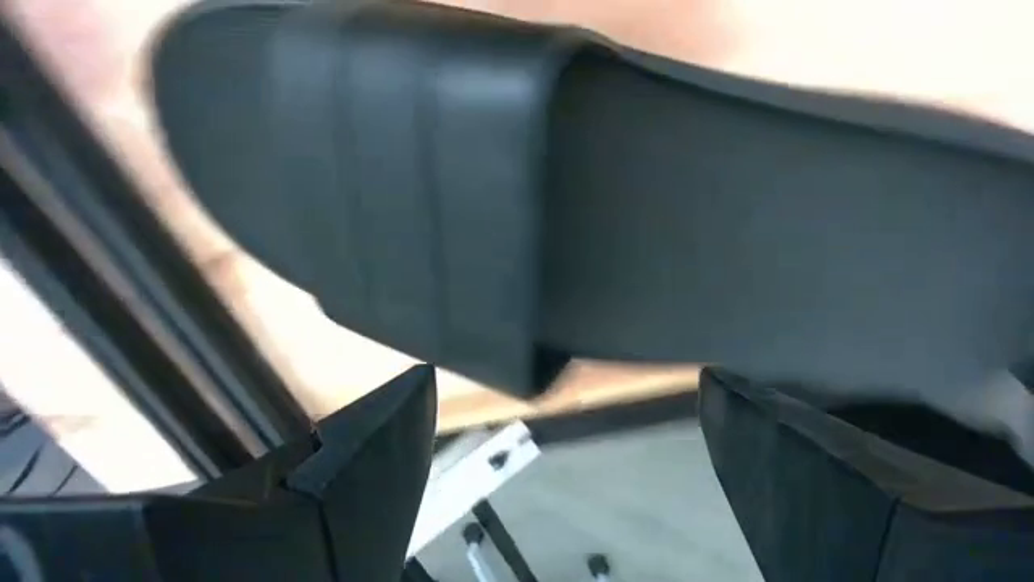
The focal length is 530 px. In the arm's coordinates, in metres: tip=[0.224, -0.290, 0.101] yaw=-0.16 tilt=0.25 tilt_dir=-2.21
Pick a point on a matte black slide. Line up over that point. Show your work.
Matte black slide: pixel (690, 236)
Spot straight below the gripper: (580, 216)
Offset right in the picture ≈ 0.037 m
Offset up in the picture ≈ -0.006 m
Picture right, in the arm's axes = (cos(yaw), sin(yaw)) = (cos(-0.16), sin(-0.16)) = (0.987, -0.159)
Picture up, in the arm's axes = (-sin(yaw), cos(yaw)) = (0.159, 0.987)
Move = offset right · picture right + offset up · picture up = 0.037 · (0.987, -0.159) + (-0.006) · (0.159, 0.987) = (0.036, -0.012) m
Goal = tip + move = (0.224, -0.290) + (0.036, -0.012) = (0.260, -0.302) m
Distance to move = √(0.036² + (-0.012)²) = 0.038 m
Already lined up (within 0.02 m)? 0.038 ≥ 0.02, so no
